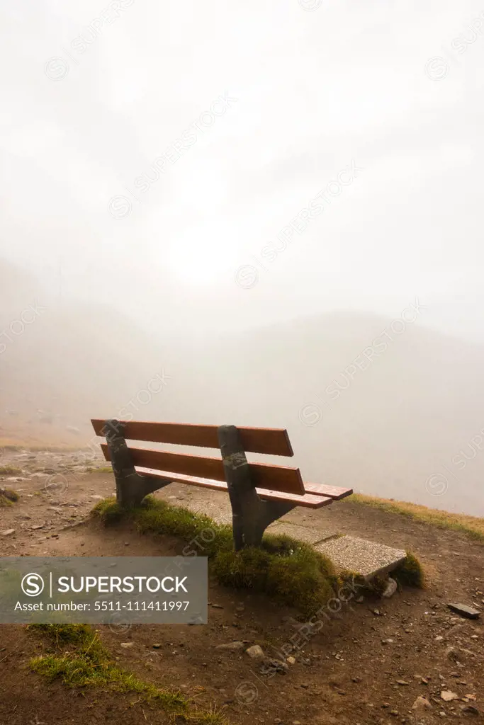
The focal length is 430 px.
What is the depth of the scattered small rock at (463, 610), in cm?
404.3
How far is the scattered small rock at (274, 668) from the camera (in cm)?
291.4
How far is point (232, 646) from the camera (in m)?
3.098
